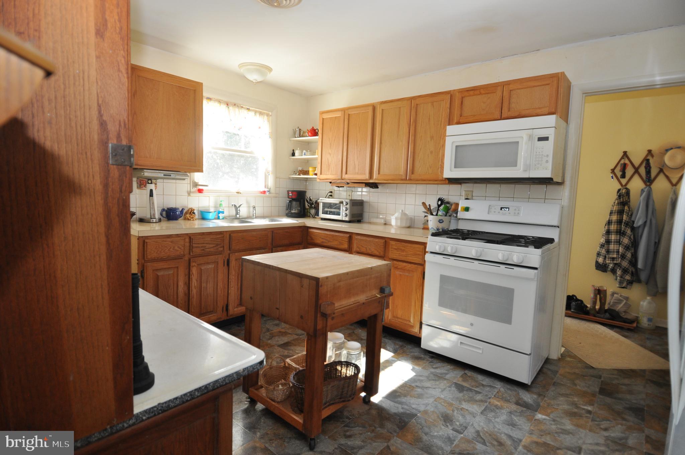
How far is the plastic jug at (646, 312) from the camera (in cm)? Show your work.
Endpoints: (648, 296), (646, 329)
Actual size ≈ 32.6 cm
Size in pixels = √((648 − 646)² + (329 − 296)²) = 33 px
Focal length ≈ 340 px
Depth = focal length × actual size ÷ size in pixels = 340 × 32.6 ÷ 33 = 335.9 cm
